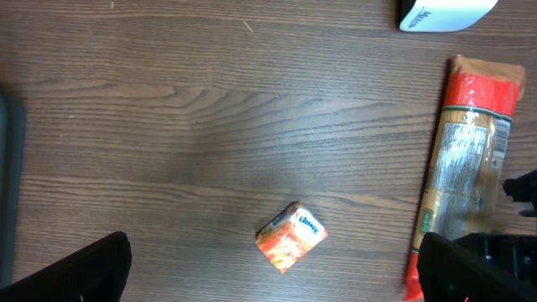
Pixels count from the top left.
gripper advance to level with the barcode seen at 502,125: 23.8 cm
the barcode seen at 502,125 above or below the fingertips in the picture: Above
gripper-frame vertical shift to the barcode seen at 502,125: Down: 4.2 cm
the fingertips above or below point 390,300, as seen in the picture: Above
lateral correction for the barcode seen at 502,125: Right: 28.1 cm
